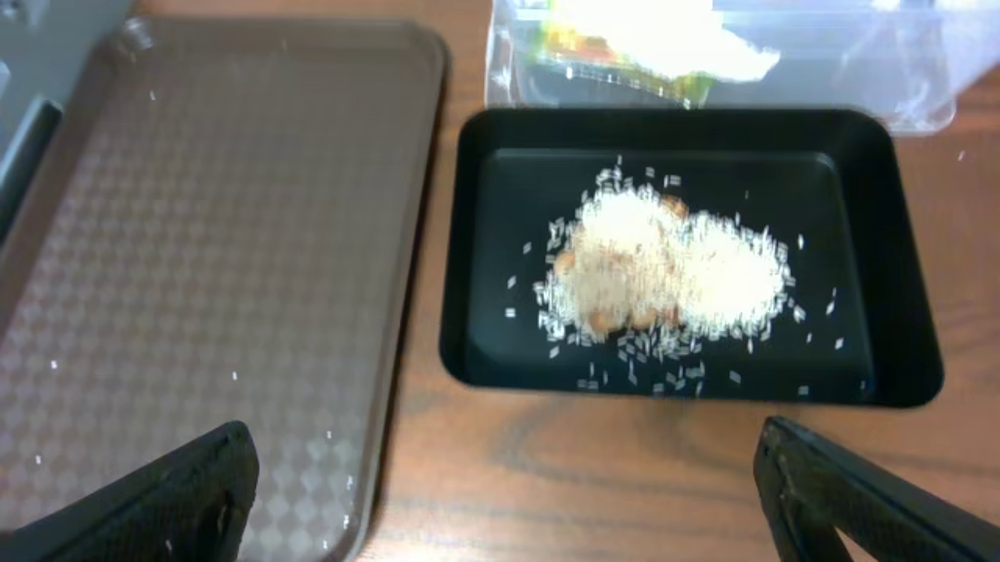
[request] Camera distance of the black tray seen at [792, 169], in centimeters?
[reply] 34.7 cm
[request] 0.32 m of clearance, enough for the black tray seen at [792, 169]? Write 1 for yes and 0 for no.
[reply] 1
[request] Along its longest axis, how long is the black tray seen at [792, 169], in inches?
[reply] 10.9 in
